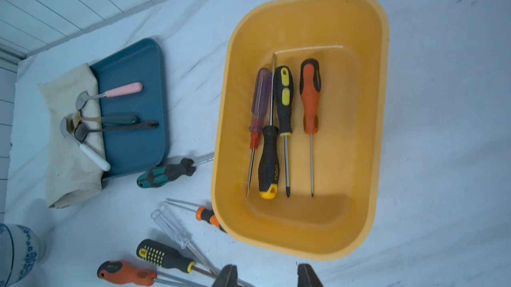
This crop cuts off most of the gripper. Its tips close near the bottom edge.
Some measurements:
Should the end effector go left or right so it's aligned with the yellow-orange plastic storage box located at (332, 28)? right
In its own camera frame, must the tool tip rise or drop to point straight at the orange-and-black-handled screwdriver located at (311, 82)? up
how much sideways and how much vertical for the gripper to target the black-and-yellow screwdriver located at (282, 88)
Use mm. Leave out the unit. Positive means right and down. [19, -62]
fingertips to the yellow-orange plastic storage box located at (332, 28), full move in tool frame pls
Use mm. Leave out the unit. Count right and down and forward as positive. [77, -123, 211]
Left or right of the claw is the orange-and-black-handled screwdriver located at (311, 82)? right
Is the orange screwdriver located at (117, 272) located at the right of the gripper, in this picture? no
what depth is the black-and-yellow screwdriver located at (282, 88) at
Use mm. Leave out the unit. 238
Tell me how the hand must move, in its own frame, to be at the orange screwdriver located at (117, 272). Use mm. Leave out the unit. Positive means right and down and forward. [-238, 189, 137]
